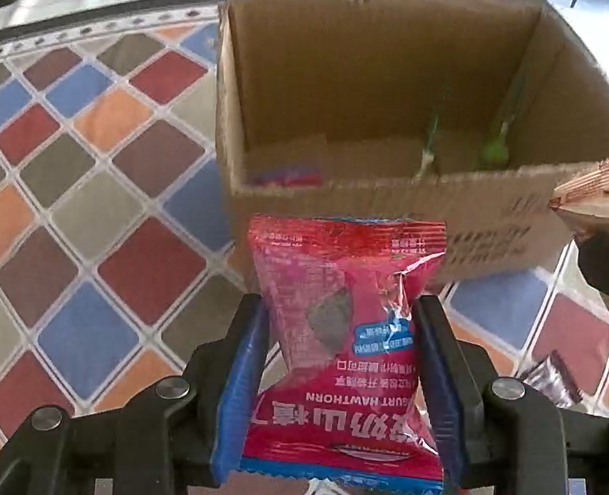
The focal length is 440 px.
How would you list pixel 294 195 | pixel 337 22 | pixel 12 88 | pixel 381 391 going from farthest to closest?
1. pixel 12 88
2. pixel 337 22
3. pixel 294 195
4. pixel 381 391

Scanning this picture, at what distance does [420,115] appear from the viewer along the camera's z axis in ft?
1.124

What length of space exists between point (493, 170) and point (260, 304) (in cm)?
29.7

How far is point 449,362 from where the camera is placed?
83mm

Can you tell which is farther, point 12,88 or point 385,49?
point 12,88

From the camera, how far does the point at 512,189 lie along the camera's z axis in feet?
0.622

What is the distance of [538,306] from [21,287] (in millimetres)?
414

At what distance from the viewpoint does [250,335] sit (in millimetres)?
98

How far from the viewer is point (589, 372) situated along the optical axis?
278mm

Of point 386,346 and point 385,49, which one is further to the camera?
point 385,49

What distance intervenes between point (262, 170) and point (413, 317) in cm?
26.3

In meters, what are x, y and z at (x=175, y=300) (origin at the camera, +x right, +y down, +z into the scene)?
(-0.094, 0.040, 0.308)

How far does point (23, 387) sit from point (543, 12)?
474mm

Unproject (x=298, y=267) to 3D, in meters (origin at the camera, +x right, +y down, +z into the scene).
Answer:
(-0.002, 0.005, 0.114)

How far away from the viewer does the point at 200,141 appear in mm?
373

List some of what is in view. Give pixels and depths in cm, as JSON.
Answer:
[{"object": "diamond-patterned cloth", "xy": [10, 225], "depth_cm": 33.3}, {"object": "red yogurt hawthorn packet", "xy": [344, 352], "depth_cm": 9.9}]

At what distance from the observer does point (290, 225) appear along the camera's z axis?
0.123 meters

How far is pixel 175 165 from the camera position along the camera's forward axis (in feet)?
1.187
